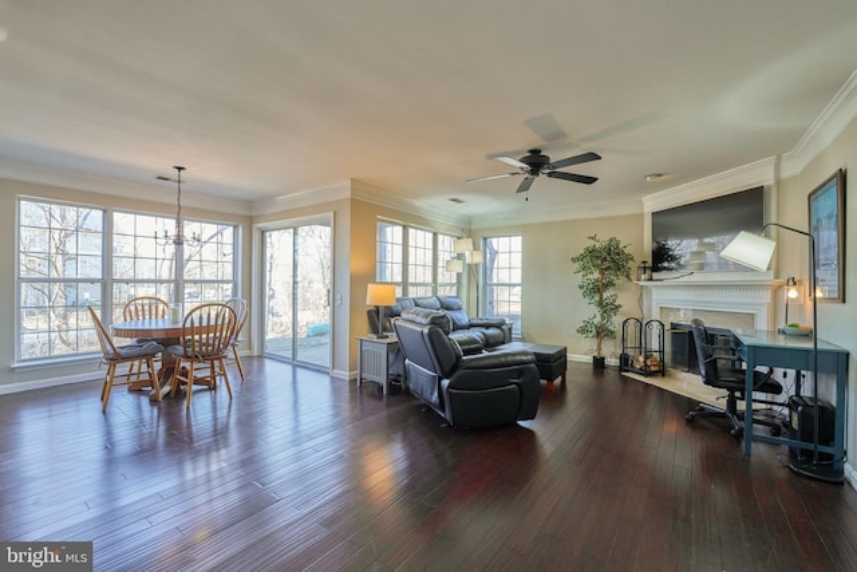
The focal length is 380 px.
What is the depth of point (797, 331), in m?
3.279
